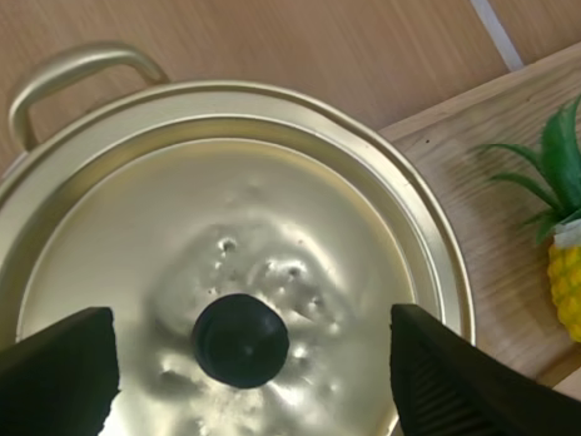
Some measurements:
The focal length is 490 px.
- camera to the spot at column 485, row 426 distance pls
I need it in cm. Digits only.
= 6.7
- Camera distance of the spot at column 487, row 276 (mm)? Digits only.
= 259
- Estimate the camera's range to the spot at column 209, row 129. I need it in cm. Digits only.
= 16.5
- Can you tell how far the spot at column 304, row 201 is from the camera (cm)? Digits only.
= 17.5
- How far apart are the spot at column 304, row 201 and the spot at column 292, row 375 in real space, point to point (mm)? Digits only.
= 59
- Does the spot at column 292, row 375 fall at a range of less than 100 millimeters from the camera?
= No
